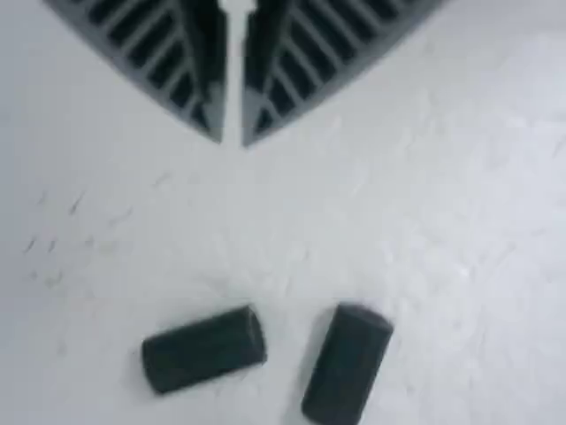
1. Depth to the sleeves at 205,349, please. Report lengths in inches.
8.7 in
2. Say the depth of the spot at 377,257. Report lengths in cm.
24.6 cm
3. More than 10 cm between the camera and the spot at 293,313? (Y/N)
Y
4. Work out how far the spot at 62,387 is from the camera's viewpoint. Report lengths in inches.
9.2 in
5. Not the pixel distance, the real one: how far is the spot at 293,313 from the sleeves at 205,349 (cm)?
5.5 cm
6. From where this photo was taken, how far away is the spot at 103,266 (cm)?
24.5 cm
